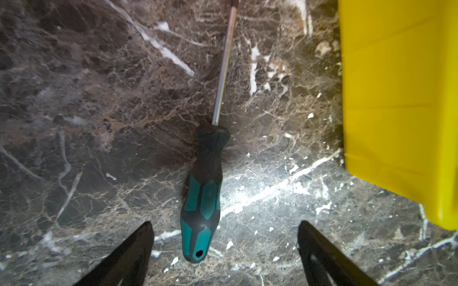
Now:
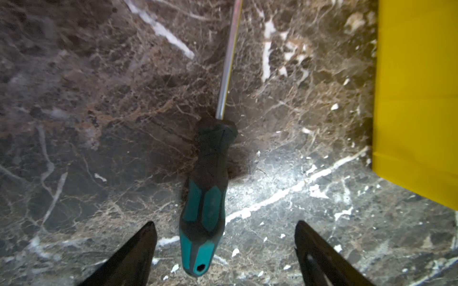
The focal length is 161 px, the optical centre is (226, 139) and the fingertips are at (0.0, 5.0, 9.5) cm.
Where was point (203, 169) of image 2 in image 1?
[201, 167]
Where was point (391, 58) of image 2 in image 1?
[354, 76]
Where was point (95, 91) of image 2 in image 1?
[110, 102]
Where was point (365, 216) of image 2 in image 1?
[342, 210]
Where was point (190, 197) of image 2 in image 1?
[190, 191]
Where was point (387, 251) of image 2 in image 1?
[364, 242]
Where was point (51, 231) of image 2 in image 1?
[63, 226]
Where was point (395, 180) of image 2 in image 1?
[365, 177]
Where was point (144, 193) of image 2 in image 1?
[149, 191]
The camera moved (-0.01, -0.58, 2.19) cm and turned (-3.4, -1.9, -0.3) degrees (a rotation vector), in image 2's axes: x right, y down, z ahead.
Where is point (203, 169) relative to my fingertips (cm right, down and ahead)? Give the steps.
In image 1: (201, 167)
Lens distortion: small, but non-square pixels can throw off triangulation
Depth ≈ 10.1 cm
Right of the camera = (x − centre x) × depth / focal length = (203 − 226) × 10.1 / 161 = -1.4 cm
Down from the camera = (y − centre y) × depth / focal length = (169 − 139) × 10.1 / 161 = 1.9 cm
From the fingertips = (right, down, depth) − fingertips = (-1.4, 1.9, 10.1) − (0.0, 5.0, 9.5) = (-1.4, -3.1, 0.6) cm
Between the fingers? no
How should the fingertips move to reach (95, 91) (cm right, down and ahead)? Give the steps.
In image 1: (110, 102)
Lens distortion: small
Without the rotation = (110, 102) rotated by (3.4, 1.9, 0.3) degrees = (116, 92)
Shift in x = 116 − 95 = 21 px
Pixels from centre = 116 − 226 = -110 px
Depth = (focal length × move right − pixels from centre × move ahead) / shift = (161 × (-0.01) − (-110) × 2.19) / 21 = (-1.61 − (-240.9)) / 21 = 239.29 / 21 = 11.4 cm
Right of the camera ≈ -9.4 cm
Down from the camera ≈ -3.2 cm
From the fingertips = (right, down, depth) − fingertips = (-9.4, -3.2, 11.4) − (0.0, 5.0, 9.5) = (-9.4, -8.2, 1.9) cm
Between the fingers? no
